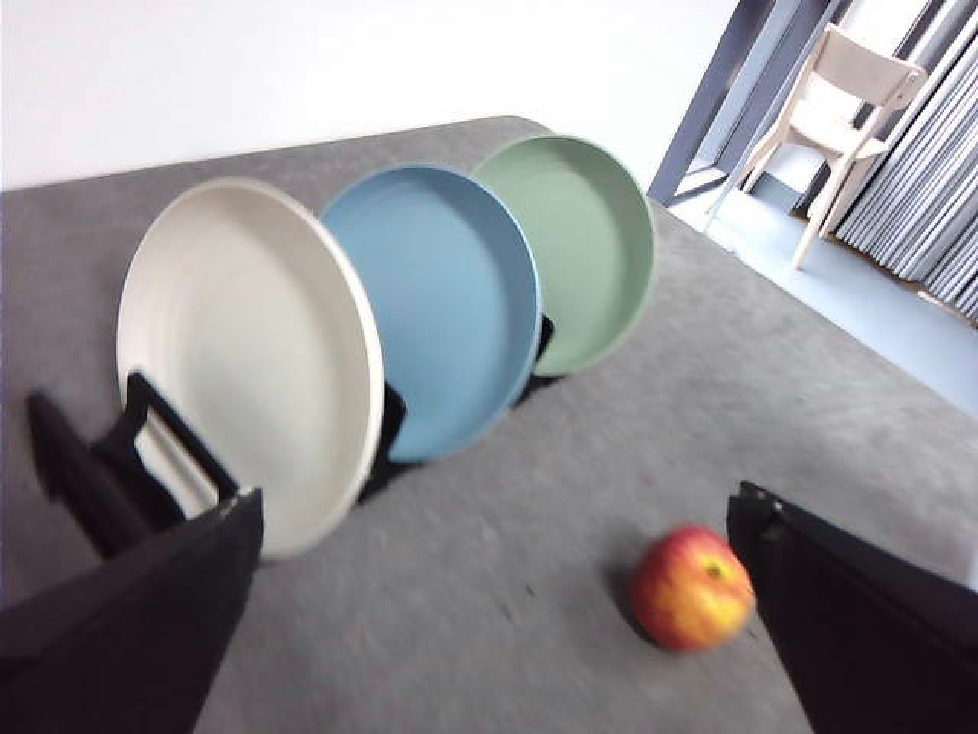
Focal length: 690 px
(1) When packing items in order from the camera's right side to its left side, would the gripper be packed after the apple? Return JSON.
Solution: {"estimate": "yes"}
(2) Would cropping away the left half of the photo leave the apple in it? Return JSON.
Solution: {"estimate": "yes"}
